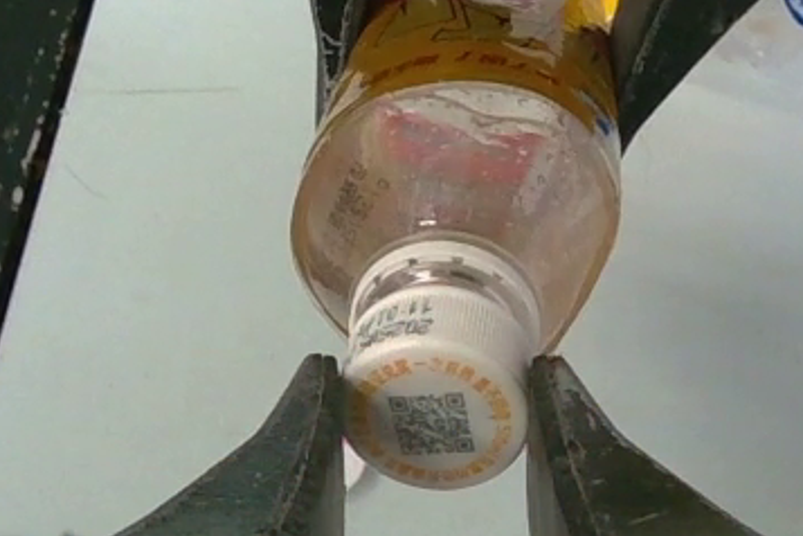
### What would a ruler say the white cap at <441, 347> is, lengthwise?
3.7 centimeters

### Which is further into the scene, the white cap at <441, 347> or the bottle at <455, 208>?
The bottle

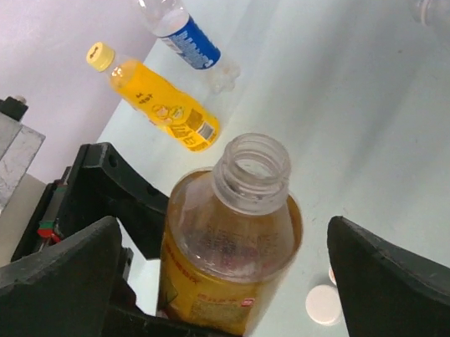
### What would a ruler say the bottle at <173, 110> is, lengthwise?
21.2 centimeters

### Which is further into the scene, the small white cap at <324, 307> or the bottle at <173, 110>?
The bottle

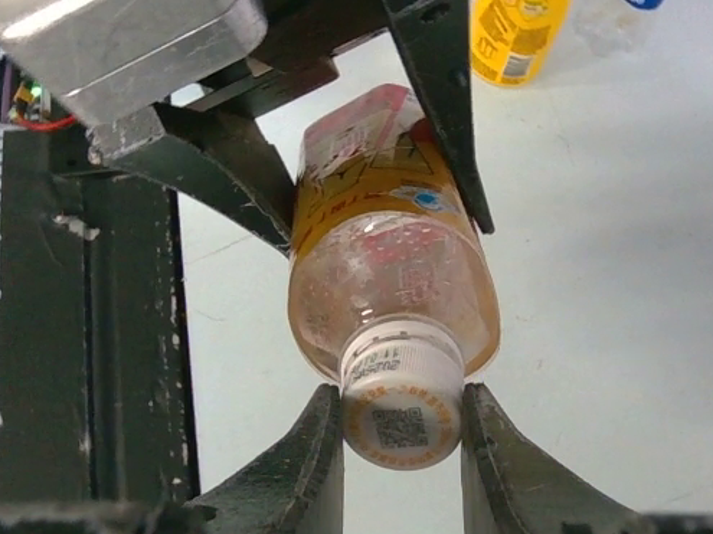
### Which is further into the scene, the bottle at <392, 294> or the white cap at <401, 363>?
The bottle

